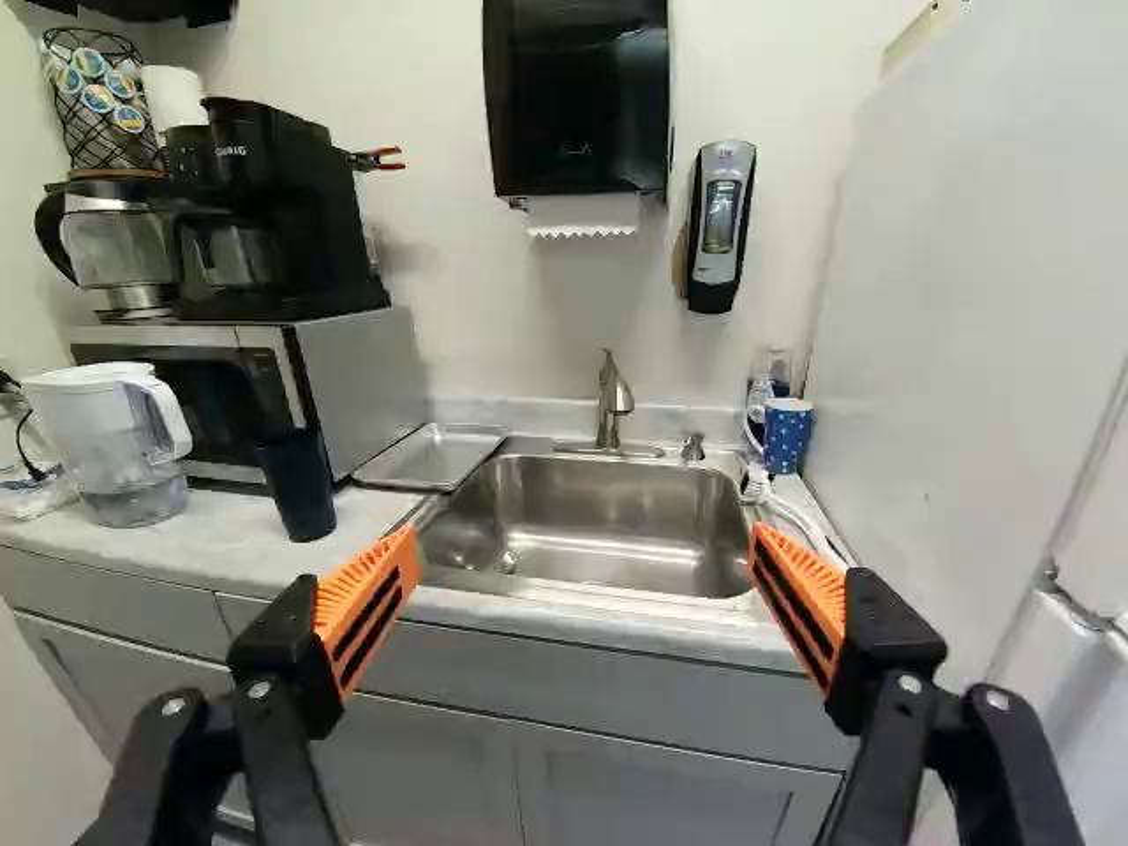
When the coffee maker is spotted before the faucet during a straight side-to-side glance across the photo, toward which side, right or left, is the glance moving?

right

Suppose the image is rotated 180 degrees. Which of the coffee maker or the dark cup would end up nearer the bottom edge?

the coffee maker

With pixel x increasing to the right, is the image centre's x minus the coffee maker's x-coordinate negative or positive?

positive

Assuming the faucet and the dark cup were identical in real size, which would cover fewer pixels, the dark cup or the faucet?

the faucet

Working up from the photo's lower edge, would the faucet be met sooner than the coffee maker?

yes

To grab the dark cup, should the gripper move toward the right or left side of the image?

left

